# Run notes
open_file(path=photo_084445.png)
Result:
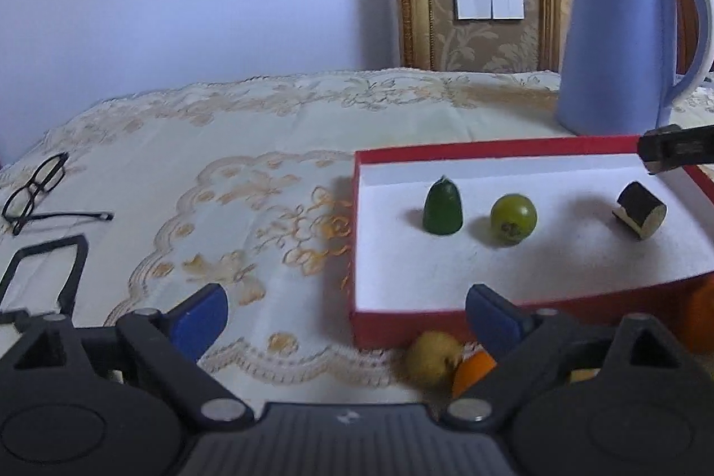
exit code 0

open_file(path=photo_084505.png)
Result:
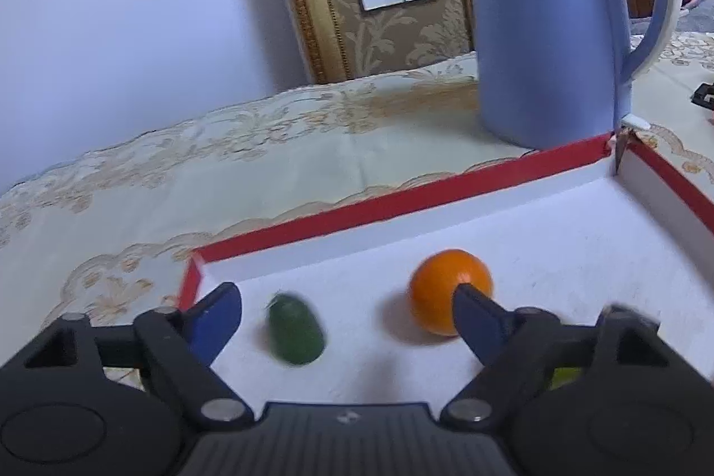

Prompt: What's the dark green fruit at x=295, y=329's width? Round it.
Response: 0.03 meters

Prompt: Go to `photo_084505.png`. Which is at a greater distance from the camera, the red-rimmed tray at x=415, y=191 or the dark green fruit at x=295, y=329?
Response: the red-rimmed tray

